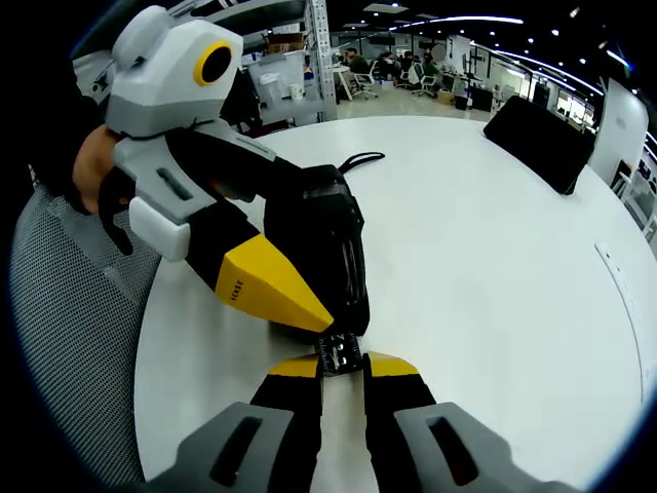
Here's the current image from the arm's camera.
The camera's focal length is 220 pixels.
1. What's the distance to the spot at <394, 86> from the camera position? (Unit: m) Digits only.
3.844
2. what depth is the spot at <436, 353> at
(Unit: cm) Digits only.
11.7
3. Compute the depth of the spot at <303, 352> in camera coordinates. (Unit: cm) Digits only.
12.9
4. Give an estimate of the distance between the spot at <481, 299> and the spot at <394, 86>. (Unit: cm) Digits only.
548.8
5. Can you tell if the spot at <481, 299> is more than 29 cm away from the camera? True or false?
false
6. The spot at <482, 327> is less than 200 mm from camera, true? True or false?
true
